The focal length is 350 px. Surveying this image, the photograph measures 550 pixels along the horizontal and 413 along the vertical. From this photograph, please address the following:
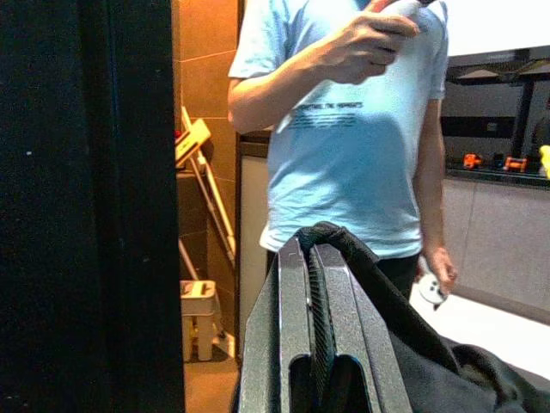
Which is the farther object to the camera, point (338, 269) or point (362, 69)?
point (362, 69)

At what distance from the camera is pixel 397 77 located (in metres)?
0.649

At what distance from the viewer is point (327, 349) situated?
0.069 m

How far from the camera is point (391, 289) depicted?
119mm

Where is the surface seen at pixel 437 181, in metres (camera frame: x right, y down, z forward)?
(0.369, -0.046, 0.778)

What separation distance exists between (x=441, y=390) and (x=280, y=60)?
642mm

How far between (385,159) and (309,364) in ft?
2.112

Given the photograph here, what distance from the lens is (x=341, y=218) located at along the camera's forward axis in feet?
2.236

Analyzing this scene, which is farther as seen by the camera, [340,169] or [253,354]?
[340,169]

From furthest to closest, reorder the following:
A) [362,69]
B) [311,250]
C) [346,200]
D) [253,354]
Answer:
[346,200], [362,69], [311,250], [253,354]

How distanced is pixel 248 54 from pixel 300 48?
98mm

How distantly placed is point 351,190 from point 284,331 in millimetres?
621

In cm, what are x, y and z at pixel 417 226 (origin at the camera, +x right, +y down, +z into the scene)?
(30.5, 5.3, 73.7)

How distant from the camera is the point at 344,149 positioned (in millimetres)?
657

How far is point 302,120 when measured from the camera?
672 mm

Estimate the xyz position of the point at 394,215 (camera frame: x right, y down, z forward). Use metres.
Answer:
(0.244, 0.028, 0.699)

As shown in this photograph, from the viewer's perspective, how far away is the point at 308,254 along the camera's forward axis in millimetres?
101

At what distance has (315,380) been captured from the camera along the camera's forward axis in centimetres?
6.7

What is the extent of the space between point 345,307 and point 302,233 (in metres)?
0.036

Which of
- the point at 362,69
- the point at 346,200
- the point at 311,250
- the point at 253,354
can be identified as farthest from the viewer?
the point at 346,200

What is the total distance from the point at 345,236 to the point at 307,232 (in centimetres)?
1.3

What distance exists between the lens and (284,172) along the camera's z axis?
0.715 metres

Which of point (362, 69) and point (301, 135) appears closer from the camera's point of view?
point (362, 69)
